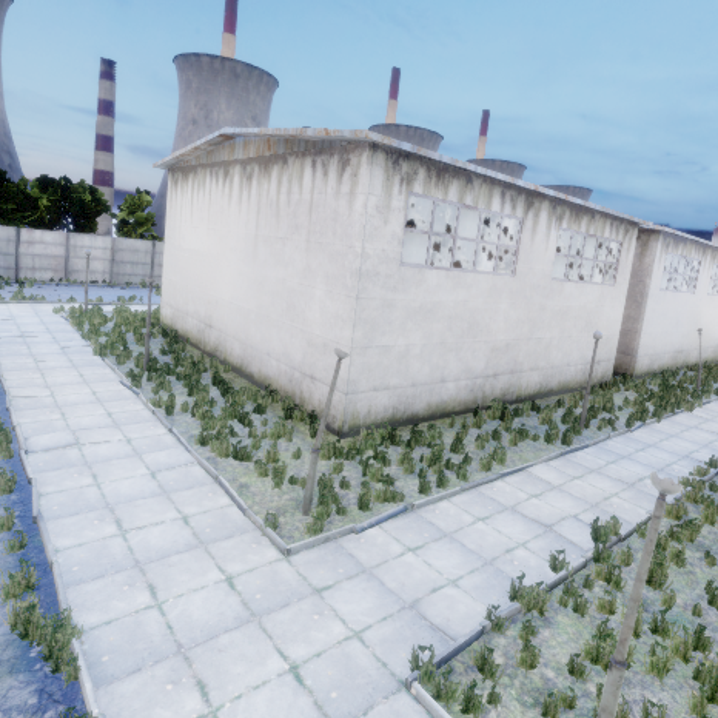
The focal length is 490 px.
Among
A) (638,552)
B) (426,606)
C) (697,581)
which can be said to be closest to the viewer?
(426,606)

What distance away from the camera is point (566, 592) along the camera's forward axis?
8.05 metres

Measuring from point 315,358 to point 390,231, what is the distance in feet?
14.3

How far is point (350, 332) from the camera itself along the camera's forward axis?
43.9ft

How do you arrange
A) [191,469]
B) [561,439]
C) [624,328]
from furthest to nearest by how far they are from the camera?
[624,328] → [561,439] → [191,469]

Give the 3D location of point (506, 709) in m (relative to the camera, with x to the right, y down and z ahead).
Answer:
(1.82, 4.23, 6.27)

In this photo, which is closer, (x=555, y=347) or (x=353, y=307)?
(x=353, y=307)

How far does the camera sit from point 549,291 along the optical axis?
18.7 m

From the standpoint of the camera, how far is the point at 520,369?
61.1ft

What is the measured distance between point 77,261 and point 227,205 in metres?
24.6

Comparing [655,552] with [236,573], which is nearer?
[236,573]

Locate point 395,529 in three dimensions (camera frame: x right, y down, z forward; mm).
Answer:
(745, 3264, 9895)

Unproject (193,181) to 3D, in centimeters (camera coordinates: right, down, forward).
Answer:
(-734, -803, 2213)

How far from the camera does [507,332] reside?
57.7ft

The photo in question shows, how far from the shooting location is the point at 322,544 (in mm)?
9234

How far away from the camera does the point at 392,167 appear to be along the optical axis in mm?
12721

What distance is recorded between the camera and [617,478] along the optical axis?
42.8ft

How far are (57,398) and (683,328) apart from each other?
3165cm

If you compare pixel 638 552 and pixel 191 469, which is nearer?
pixel 638 552

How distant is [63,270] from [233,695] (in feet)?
128

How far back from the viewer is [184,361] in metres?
19.3

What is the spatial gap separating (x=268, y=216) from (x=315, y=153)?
322 centimetres

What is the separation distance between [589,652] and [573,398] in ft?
44.4
